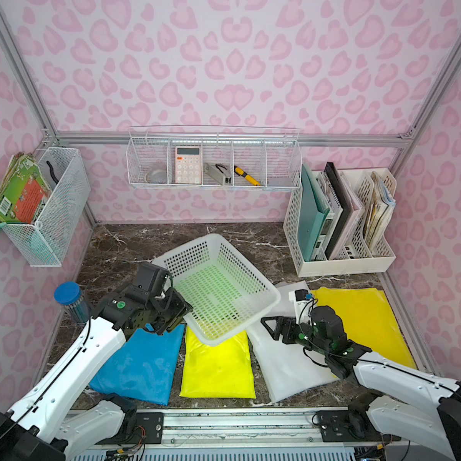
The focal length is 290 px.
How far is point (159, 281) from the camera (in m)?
0.601
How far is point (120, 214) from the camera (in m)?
1.255
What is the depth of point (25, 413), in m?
0.399
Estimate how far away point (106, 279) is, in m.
1.061
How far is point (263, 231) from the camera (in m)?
1.204
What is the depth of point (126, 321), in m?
0.505
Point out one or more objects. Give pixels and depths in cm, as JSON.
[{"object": "yellow utility knife", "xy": [237, 170], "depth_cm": 101.1}, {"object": "round metal tin", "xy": [158, 175], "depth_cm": 94.9}, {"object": "teal folder", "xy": [313, 213], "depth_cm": 83.4}, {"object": "green red booklet", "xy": [24, 188], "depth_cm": 74.5}, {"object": "white pink calculator", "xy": [188, 162], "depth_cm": 96.7}]
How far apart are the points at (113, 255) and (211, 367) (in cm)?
58.3
